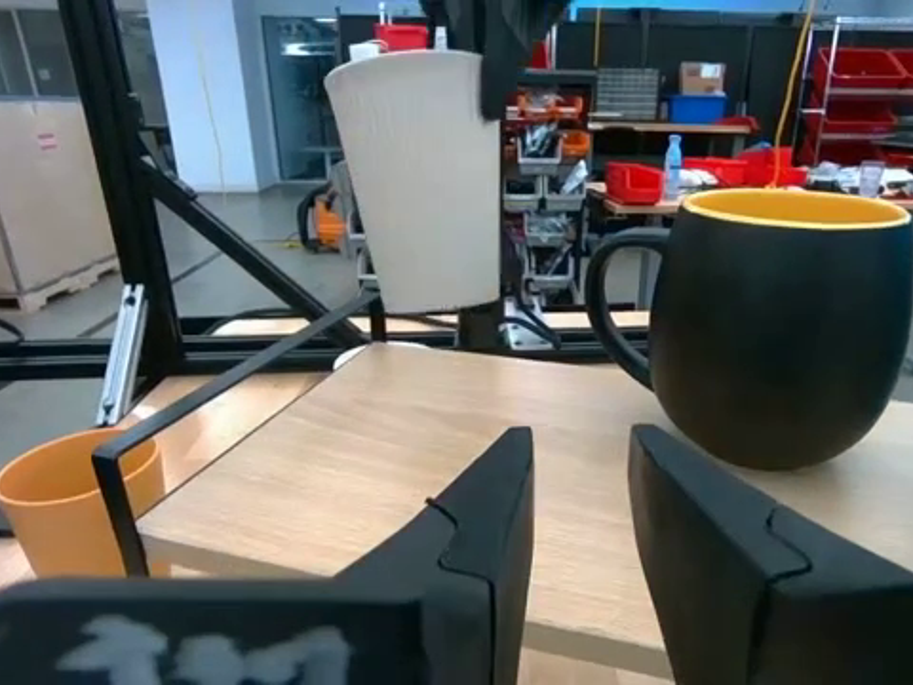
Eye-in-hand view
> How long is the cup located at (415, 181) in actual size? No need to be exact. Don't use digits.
four inches
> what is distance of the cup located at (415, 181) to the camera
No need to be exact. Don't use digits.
eleven inches
